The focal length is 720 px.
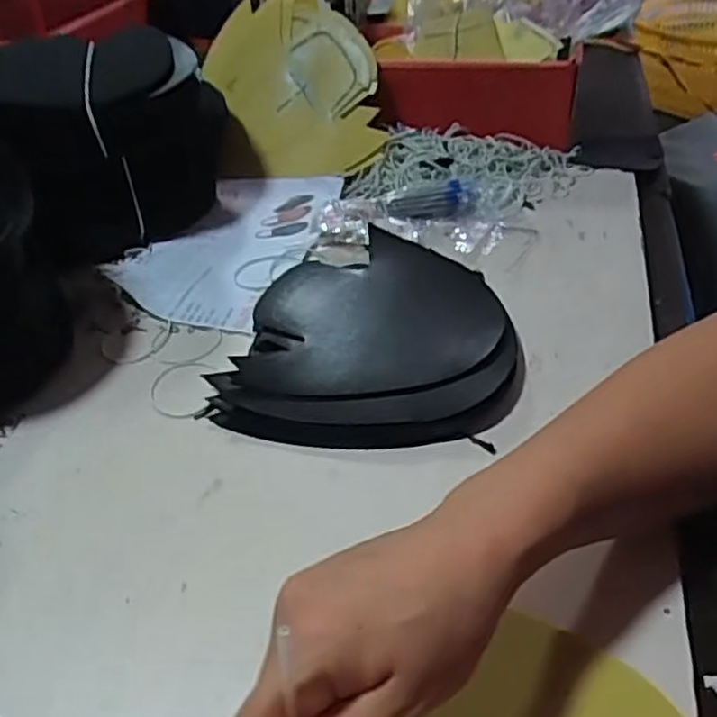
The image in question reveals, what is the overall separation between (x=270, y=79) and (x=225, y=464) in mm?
409

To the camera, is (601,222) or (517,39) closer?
(601,222)

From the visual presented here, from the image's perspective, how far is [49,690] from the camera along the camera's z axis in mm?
342

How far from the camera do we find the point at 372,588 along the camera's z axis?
257 mm

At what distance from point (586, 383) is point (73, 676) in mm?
335

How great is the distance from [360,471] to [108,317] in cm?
26.4

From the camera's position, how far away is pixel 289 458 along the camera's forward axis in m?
0.437

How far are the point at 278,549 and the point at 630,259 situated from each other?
0.344 metres

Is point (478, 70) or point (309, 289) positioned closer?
point (309, 289)

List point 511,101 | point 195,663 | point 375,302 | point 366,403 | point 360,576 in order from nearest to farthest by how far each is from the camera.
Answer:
point 360,576, point 195,663, point 366,403, point 375,302, point 511,101

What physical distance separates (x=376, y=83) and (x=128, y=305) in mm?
294

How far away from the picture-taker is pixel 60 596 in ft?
1.247

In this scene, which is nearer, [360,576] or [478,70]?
[360,576]

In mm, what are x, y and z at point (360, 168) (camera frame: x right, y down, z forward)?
(2, -170, 645)

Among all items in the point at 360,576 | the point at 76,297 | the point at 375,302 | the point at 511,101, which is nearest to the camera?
the point at 360,576

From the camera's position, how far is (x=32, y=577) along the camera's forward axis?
390 millimetres

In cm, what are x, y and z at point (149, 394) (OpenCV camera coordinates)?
(-14.3, 2.4, 49.2)

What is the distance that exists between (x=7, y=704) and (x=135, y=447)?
16.2 centimetres

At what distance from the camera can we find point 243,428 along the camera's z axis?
45.6 centimetres

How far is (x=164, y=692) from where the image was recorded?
339mm

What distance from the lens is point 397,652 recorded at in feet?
0.810

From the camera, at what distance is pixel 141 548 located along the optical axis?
39.9 cm

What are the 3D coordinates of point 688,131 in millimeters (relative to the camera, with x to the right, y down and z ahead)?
(569, -392, 1242)
